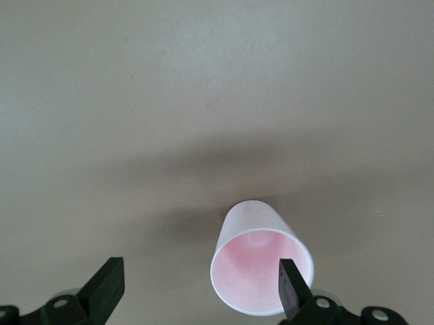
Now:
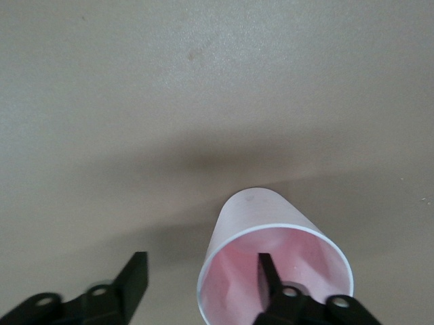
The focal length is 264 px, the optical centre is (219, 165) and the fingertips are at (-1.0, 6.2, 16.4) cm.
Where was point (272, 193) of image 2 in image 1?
[264, 205]
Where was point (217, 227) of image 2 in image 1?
[223, 229]
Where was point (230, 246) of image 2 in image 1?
[232, 242]
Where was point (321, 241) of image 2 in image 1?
[295, 243]
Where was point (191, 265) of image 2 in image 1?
[198, 249]
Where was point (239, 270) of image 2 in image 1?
[238, 260]
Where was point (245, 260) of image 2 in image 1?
[243, 252]
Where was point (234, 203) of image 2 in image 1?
[236, 212]
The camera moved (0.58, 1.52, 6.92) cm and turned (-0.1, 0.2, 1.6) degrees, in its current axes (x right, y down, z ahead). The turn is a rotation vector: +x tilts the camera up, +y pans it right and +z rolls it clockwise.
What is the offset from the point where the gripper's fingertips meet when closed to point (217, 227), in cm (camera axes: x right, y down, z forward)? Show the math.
Same point in image 1: (223, 229)
Lens distortion: small
With the camera's turn undone = (223, 229) rotated by (0.1, -0.2, -1.6) degrees = (224, 228)
Disparity in x = 224 - 217 = 7 px, too small to triangulate
Estimated depth ≈ 16.8 cm
Right of the camera = (x - centre x) * depth / focal length = (217 - 219) * 16.8 / 264 = -0.1 cm
Down from the camera = (y - centre y) * depth / focal length = (227 - 165) * 16.8 / 264 = 3.9 cm
Offset = (right, down, depth) - fingertips = (-0.1, 3.9, 16.8) - (-1.0, 6.2, 16.4) = (0.9, -2.3, 0.4) cm
Between the fingers? no
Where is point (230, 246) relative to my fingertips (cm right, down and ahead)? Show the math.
Same point in image 1: (232, 242)
Lens distortion: small
With the camera's turn undone = (232, 242) rotated by (0.1, -0.2, -1.6) degrees = (233, 241)
Disparity in y = 241 - 246 = -5 px, too small to triangulate
Estimated depth ≈ 20.6 cm
Right of the camera = (x - centre x) * depth / focal length = (230 - 219) * 20.6 / 264 = 0.9 cm
Down from the camera = (y - centre y) * depth / focal length = (246 - 165) * 20.6 / 264 = 6.3 cm
Offset = (right, down, depth) - fingertips = (0.9, 6.3, 20.6) - (-1.0, 6.2, 16.4) = (1.9, 0.1, 4.2) cm
Between the fingers? no
